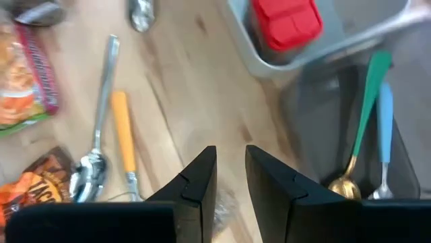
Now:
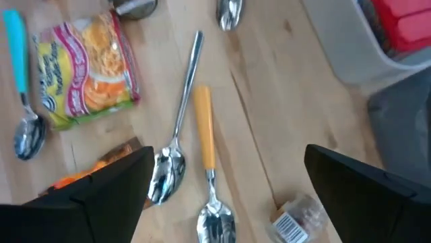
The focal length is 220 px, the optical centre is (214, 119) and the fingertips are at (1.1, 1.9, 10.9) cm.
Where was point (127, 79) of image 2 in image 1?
[37, 92]
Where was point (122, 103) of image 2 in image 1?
[37, 115]
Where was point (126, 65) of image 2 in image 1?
[36, 77]
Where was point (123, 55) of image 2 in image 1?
[31, 67]
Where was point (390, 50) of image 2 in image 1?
[269, 51]
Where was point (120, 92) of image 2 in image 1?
[30, 105]
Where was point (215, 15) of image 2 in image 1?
[129, 17]
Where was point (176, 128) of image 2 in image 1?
[95, 135]
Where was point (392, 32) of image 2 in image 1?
[266, 33]
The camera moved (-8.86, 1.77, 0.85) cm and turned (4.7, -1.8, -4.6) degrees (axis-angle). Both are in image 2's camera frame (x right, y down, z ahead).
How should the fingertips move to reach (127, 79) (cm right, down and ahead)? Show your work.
In image 1: (37, 92)
Lens distortion: small
Without the rotation = (37, 92) rotated by (-4.7, 1.8, 4.6) degrees = (52, 97)
Shift in x = 52 - 127 = -75 px
Pixels from centre = 52 - 214 = -162 px
Depth = (focal length * move right - pixels from centre * move ahead) / shift = (220 * (-8.86) - (-162) * 0.85) / (-75) = (-1949.2 - (-137.7)) / (-75) = -1811.5 / (-75) = 24.2 cm
Right of the camera = (x - centre x) * depth / focal length = (127 - 214) * 24.2 / 220 = -9.6 cm
Down from the camera = (y - centre y) * depth / focal length = (79 - 119) * 24.2 / 220 = -4.4 cm
From the fingertips = (right, down, depth) - fingertips = (-9.6, -4.4, 24.2) - (1.1, 1.9, 10.9) = (-10.7, -6.3, 13.3) cm
If I closed now, would that point be between the fingertips? no
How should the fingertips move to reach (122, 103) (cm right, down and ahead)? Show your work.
In image 1: (37, 115)
Lens distortion: small
Without the rotation = (37, 115) rotated by (-4.7, 1.8, 4.6) degrees = (48, 119)
Shift in x = 48 - 122 = -74 px
Pixels from centre = 48 - 214 = -166 px
Depth = (focal length * move right - pixels from centre * move ahead) / shift = (220 * (-8.86) - (-166) * 0.85) / (-74) = (-1949.2 - (-141.1)) / (-74) = -1808.1 / (-74) = 24.4 cm
Right of the camera = (x - centre x) * depth / focal length = (122 - 214) * 24.4 / 220 = -10.2 cm
Down from the camera = (y - centre y) * depth / focal length = (103 - 119) * 24.4 / 220 = -1.8 cm
From the fingertips = (right, down, depth) - fingertips = (-10.2, -1.8, 24.4) - (1.1, 1.9, 10.9) = (-11.3, -3.7, 13.5) cm
If I closed now, would that point be between the fingertips? no
